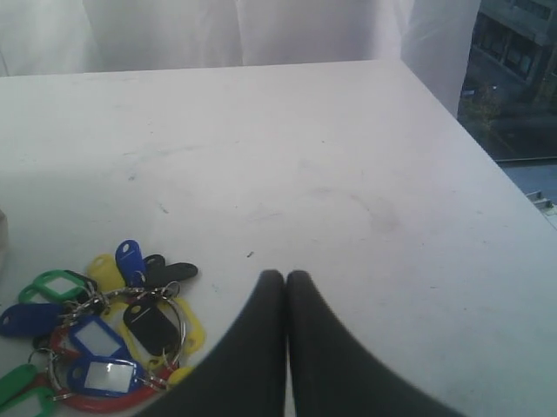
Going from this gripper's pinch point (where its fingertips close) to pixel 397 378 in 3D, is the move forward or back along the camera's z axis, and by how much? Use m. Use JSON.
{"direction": "back", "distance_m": 0.051}

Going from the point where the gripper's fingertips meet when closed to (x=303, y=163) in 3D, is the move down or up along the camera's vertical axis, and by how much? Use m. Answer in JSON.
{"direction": "up", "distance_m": 0.063}

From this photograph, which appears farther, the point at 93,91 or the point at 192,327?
the point at 93,91

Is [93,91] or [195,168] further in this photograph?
[93,91]

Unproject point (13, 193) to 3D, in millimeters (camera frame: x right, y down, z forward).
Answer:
(-271, 4, 444)

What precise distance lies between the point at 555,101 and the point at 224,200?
2.376 meters

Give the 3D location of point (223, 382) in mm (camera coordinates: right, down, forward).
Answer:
(-9, 30, 68)

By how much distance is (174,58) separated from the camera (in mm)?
777

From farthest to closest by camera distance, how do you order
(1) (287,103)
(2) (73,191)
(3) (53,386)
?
1. (1) (287,103)
2. (2) (73,191)
3. (3) (53,386)

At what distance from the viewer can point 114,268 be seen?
1.122ft

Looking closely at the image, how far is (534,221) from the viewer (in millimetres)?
391

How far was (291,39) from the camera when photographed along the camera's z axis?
77.7cm

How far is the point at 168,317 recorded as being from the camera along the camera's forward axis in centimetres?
30.5

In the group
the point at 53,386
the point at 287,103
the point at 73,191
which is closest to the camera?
the point at 53,386

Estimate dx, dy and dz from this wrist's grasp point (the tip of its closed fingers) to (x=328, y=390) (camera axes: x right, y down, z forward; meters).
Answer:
(0.006, -0.004, -0.056)

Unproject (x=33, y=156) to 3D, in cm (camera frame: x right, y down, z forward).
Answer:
(-28.3, -3.8, 50.2)

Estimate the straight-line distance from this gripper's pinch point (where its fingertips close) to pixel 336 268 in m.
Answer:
0.234

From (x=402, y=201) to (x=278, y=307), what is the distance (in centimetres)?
34.6

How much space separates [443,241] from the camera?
1.214 ft

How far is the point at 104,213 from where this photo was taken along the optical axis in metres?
0.413

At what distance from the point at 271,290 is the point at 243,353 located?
0.087 ft

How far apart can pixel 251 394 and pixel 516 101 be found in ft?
8.354

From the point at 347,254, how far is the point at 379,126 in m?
0.242

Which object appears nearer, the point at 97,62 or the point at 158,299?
the point at 158,299

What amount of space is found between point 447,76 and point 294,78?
33.9 centimetres

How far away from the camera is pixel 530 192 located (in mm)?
1617

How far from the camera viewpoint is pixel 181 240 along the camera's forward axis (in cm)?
38.0
